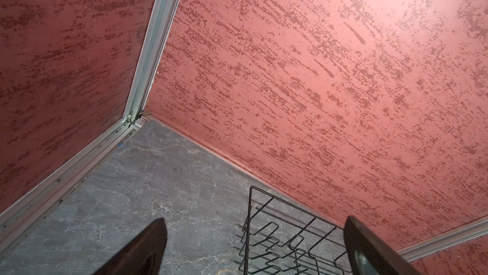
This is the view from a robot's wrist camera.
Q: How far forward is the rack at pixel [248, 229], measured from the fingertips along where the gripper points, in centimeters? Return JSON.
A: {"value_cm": 16.2}
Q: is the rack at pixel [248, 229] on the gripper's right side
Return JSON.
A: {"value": false}
